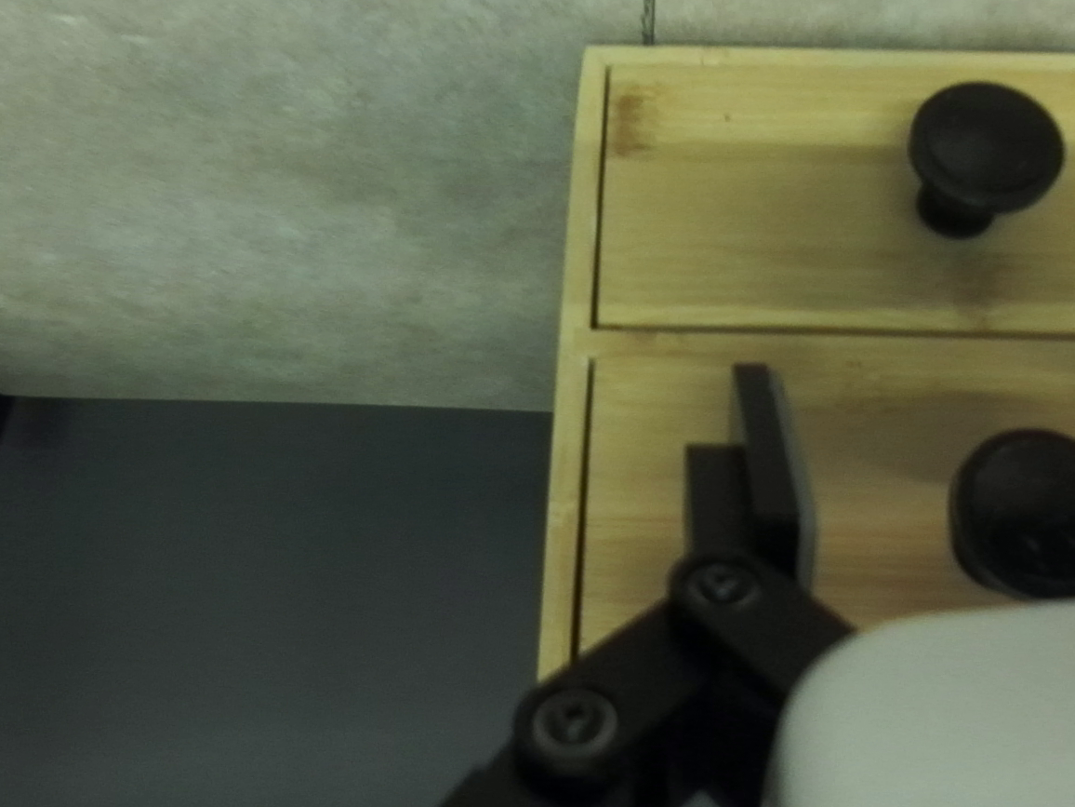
In the sentence 'the round black knob at pixel (x=988, y=147) is ___ than the small drawer at pixel (x=765, y=235)', which word makes the sentence true, smaller or bigger?
smaller
In a largest-first ranking, would it be wrong to place the round black knob at pixel (x=988, y=147) behind the small drawer at pixel (x=765, y=235)?
no
If this photo were printed on thin paper, held up to a light and viewed from the back, on which side would the round black knob at pixel (x=988, y=147) be: left or right?
left
